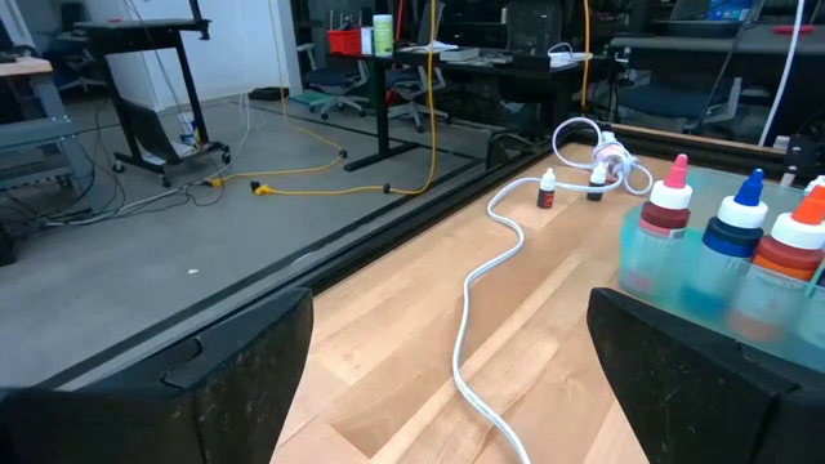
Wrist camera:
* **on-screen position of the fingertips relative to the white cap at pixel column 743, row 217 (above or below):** below
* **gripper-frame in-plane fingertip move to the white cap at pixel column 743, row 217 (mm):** right by 226; down by 33
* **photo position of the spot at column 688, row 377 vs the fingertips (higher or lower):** lower
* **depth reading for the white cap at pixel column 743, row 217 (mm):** 299
